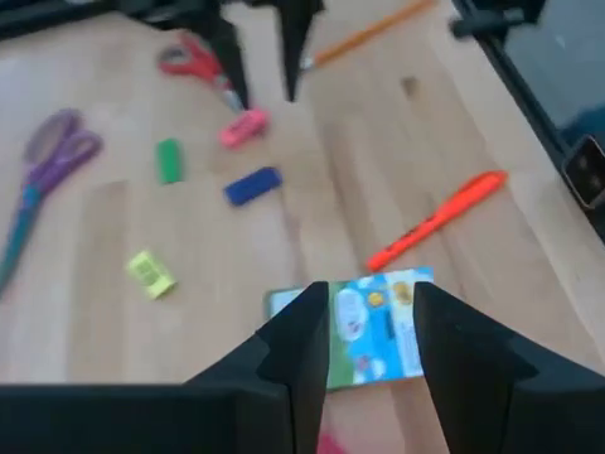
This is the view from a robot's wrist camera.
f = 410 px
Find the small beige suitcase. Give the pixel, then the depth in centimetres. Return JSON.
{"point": null, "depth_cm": null}
Guess how far the spot at pixel (x=168, y=174) is from the lens. (in centimetres) Return JSON.
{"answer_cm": 39.3}
Locate the crayon box with one point. Return JSON.
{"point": [362, 328]}
